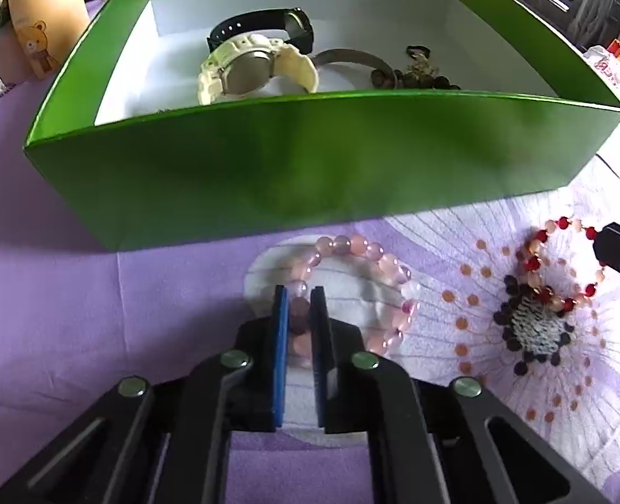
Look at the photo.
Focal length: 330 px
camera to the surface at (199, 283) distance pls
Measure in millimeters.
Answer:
Roughly 133 mm
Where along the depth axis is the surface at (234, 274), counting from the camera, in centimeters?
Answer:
Roughly 13.6 cm
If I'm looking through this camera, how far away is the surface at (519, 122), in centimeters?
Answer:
Roughly 10.3 cm
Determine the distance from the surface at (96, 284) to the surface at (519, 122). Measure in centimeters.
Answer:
Roughly 19.1 cm
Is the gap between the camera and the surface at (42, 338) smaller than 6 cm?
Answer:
No
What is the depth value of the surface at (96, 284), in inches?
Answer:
Roughly 5.0 in
